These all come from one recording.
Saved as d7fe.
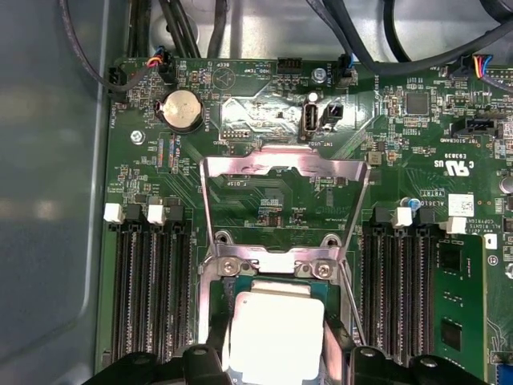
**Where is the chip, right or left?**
Right.

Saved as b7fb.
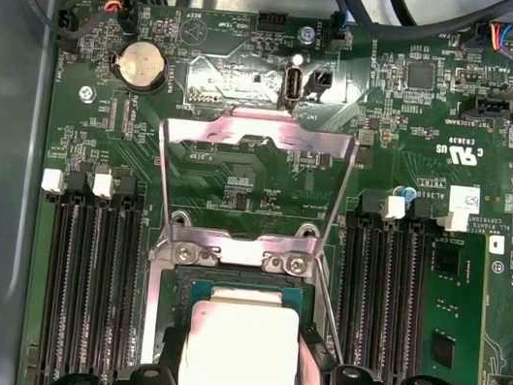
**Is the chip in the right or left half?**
Right.

